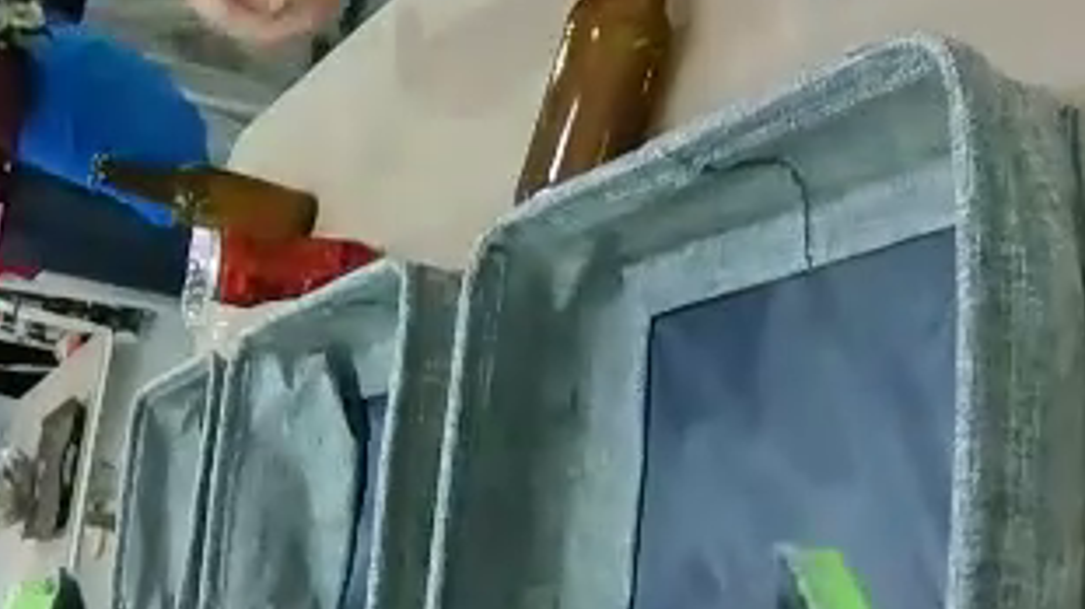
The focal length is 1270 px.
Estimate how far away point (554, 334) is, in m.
0.592
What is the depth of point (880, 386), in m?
0.437
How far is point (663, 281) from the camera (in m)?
0.562
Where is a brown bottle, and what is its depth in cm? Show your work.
Position in the image: (600, 92)
Edge pixels: (562, 44), (659, 73)
Span in the image = √((659 - 562)² + (73 - 44)²) = 101 px
True span ≈ 5.1 cm
Depth = focal length × true span / span in the image = 1270 × 5.1 / 101 = 64.1 cm
